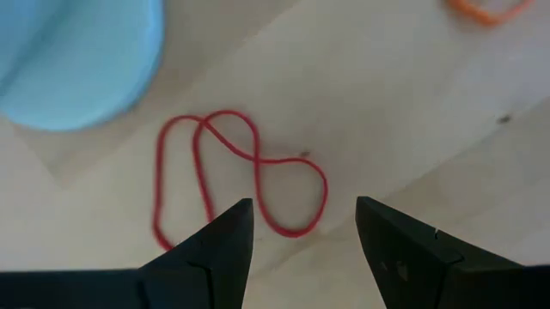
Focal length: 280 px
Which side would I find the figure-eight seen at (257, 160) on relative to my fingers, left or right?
Left
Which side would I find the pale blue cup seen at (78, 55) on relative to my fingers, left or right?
Left
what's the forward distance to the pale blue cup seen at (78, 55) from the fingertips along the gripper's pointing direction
Around 0.033 m
